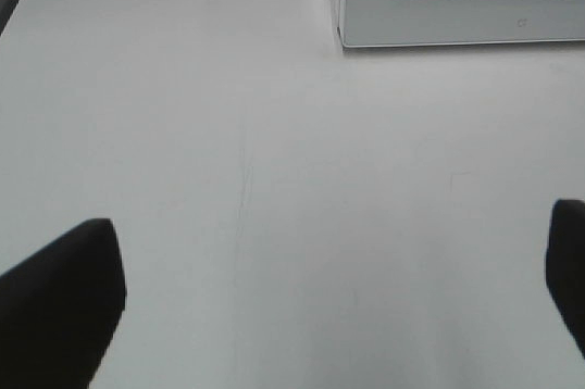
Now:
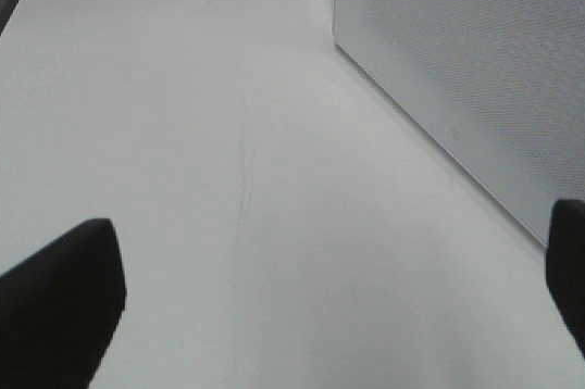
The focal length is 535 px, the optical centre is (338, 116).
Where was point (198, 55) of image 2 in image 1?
[198, 56]
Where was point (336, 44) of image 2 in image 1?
[336, 44]
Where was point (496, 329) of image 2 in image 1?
[496, 330]
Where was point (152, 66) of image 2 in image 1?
[152, 67]
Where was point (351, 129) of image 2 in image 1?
[351, 130]
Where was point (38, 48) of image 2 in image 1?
[38, 48]
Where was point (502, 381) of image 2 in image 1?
[503, 382]
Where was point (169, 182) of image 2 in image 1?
[169, 182]
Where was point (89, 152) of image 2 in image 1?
[89, 153]
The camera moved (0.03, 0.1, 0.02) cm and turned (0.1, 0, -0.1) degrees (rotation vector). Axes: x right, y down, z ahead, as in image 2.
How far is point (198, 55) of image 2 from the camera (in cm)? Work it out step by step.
Same point in image 1: (198, 56)
Lens distortion: small
Without the rotation = (198, 56) rotated by (-0.1, 0, 0.1) degrees = (198, 57)
Shift in y = 57 − 55 = 2 px, too small to triangulate
Depth ≈ 54.5 cm
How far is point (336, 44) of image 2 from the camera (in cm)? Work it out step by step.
Same point in image 1: (336, 44)
Lens distortion: small
Without the rotation = (336, 44) rotated by (-0.1, 0, 0.1) degrees = (336, 45)
Shift in y = 45 − 44 = 1 px, too small to triangulate
Depth ≈ 56.0 cm
